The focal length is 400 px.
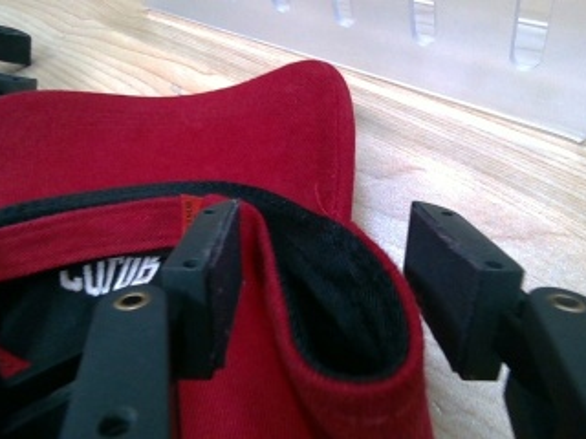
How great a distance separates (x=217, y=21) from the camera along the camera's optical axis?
247mm

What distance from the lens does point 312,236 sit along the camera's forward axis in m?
0.098

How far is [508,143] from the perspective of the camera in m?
0.157

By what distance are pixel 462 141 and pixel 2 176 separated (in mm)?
195

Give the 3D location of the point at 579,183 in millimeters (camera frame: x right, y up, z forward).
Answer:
(102, 13, 141)

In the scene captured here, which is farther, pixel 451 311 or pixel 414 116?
pixel 414 116

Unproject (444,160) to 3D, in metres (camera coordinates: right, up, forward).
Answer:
(0.061, 0.024, 0.160)

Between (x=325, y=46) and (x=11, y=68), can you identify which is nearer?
(x=325, y=46)

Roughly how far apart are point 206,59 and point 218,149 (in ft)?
0.303

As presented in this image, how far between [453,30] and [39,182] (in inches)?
7.08

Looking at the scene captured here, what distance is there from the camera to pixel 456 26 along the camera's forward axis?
0.146 metres

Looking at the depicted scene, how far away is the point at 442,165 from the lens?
0.159m

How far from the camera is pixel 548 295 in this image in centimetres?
6.7

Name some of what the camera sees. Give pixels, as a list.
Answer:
- cap (308, 302)

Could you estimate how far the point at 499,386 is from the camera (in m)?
0.114

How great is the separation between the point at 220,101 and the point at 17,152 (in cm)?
9.4

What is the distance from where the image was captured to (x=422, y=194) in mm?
154

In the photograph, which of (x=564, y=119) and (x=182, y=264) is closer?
(x=182, y=264)
